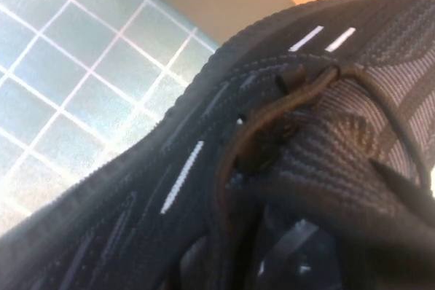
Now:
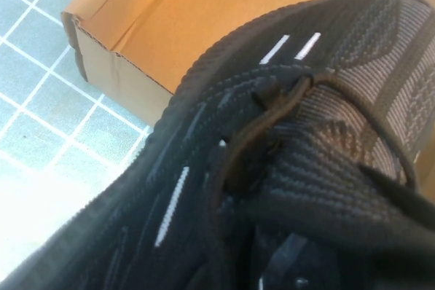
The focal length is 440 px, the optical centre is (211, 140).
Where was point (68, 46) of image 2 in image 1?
out of view
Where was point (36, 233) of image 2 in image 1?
[36, 89]
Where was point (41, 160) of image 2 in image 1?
[42, 17]
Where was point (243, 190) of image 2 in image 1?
moved
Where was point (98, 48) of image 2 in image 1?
out of view
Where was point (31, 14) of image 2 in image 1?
out of view
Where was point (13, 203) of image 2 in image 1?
[12, 57]
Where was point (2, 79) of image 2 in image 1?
out of view
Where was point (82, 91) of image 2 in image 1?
out of view
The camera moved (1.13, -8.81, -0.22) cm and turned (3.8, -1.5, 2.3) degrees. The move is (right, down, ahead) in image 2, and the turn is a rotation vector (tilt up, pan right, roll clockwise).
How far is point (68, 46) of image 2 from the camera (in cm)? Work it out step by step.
In image 1: out of view, so can't triangulate
Estimated depth ≈ 40.0 cm
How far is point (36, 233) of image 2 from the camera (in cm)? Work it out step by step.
In image 1: (36, 89)
Lens distortion: small
Corrected for the turn = (36, 89) rotated by (-3.8, 1.5, -2.3) degrees = (49, 125)
Parallax in y = 125 − 233 = -108 px
Pixels from centre = 125 − 140 = -15 px
Depth = (focal length × move down − pixels from centre × move ahead) / parallax = (440 × (-8.81) − (-15) × (-0.22)) / (-108) = (-3876.4 − 3.3) / (-108) = -3879.7 / (-108) = 35.9 cm
